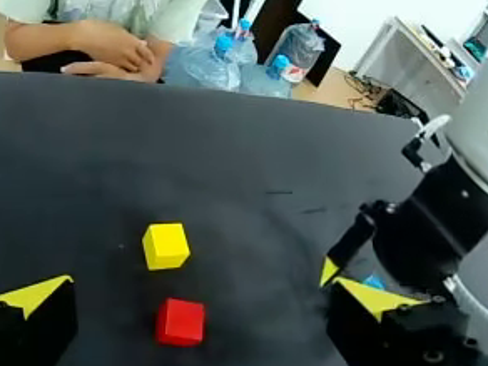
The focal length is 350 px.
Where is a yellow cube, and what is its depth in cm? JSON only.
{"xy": [164, 243], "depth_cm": 28.5}
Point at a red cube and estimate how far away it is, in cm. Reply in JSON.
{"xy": [179, 323], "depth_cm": 24.4}
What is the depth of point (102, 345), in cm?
23.4
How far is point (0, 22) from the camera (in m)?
1.656
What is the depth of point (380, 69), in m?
2.977
